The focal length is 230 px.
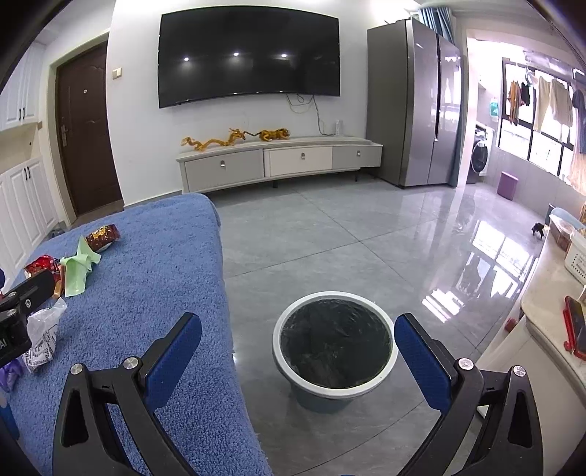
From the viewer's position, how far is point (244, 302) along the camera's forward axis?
2.703ft

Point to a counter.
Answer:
[553, 304]

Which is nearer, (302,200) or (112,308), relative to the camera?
(112,308)

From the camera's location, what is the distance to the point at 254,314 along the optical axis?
777 millimetres

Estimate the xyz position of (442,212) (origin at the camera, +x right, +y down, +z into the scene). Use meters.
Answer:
(1.178, -0.303, 1.557)

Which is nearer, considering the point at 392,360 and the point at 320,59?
the point at 392,360

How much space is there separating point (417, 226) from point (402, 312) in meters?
0.795

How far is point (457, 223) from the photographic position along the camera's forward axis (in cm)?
141.2

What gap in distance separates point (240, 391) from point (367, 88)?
100.93 inches

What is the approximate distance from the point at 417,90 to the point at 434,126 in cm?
43.3

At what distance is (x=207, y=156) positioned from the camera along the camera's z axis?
55.18 inches

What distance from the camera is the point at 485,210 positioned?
5.587ft

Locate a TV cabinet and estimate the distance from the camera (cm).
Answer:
(278, 161), 165.7 cm

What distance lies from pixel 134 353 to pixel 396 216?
1.573m

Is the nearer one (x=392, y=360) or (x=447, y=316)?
(x=392, y=360)

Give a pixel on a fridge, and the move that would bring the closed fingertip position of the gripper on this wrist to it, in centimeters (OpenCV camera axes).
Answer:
[414, 106], offset (99.8, -126.1, 133.1)

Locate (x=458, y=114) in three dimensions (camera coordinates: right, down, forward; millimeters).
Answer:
(1780, -1497, 1681)

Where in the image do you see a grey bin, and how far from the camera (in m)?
(335, 352), 0.559 m

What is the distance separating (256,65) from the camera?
52.20 inches

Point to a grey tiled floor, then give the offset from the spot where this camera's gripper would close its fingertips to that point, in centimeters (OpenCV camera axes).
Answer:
(330,238), offset (17.2, -9.6, 107.5)

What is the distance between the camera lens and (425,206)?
1.642 m

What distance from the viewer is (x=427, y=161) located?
184.8 cm
